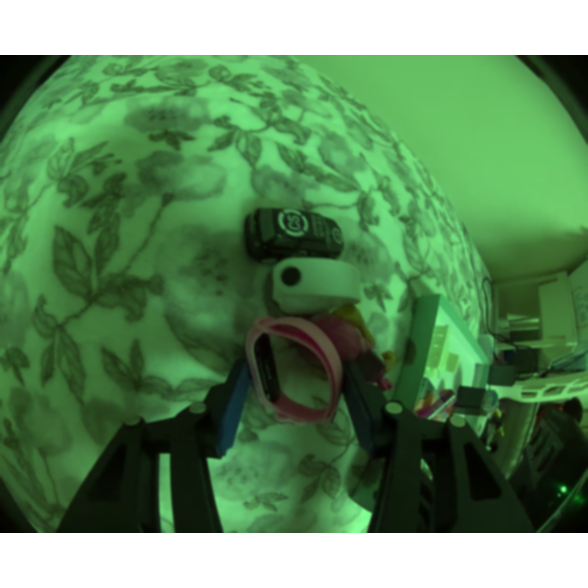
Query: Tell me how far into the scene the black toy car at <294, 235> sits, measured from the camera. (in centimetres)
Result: The black toy car at <294, 235> has a depth from the camera of 12.5 centimeters.
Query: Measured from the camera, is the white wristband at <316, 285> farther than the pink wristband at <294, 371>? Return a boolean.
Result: false
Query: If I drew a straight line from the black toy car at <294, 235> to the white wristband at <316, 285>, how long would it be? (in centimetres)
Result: Between the black toy car at <294, 235> and the white wristband at <316, 285>, the distance is 3.5 centimeters.
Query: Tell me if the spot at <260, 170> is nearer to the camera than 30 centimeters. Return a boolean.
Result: true
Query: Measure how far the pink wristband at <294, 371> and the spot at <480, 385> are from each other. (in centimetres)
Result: Between the pink wristband at <294, 371> and the spot at <480, 385>, the distance is 41.4 centimeters.
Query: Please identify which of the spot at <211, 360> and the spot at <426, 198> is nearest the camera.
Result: For the spot at <211, 360> versus the spot at <426, 198>, closer to the camera is the spot at <211, 360>.
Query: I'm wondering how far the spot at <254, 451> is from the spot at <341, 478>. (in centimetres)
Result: The spot at <341, 478> and the spot at <254, 451> are 9.6 centimeters apart.
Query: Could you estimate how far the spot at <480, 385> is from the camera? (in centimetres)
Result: The depth of the spot at <480, 385> is 30.8 centimeters.
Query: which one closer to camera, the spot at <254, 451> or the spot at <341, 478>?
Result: When the spot at <254, 451> and the spot at <341, 478> are compared by distance to the camera, the closer is the spot at <254, 451>.
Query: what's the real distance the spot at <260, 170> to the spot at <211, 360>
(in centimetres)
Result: In the real scene, the spot at <260, 170> and the spot at <211, 360> are separated by 13.9 centimeters, point to point.
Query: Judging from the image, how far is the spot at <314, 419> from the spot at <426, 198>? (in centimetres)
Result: As the crow flies, the spot at <314, 419> to the spot at <426, 198> is 34.6 centimeters.
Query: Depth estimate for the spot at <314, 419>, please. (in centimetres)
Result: The spot at <314, 419> appears at a camera distance of 11.7 centimeters.
